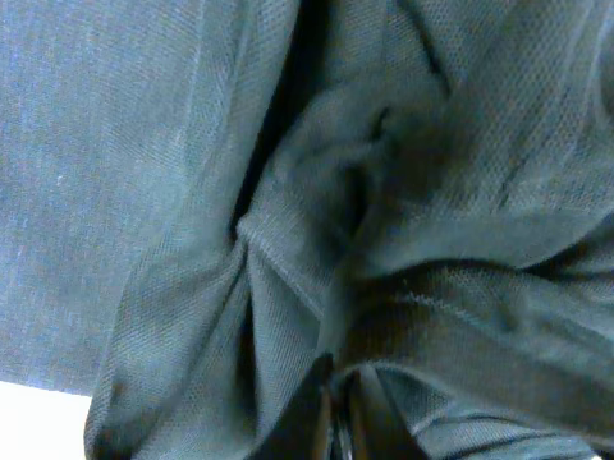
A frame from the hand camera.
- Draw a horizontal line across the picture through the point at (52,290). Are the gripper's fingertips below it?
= yes
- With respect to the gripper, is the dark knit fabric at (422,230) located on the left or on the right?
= right
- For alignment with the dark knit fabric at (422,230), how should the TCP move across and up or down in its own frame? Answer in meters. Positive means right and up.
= [0.019, 0.029]
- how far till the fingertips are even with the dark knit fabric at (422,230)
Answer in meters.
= 0.019
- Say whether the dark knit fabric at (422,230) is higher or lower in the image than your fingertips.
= higher
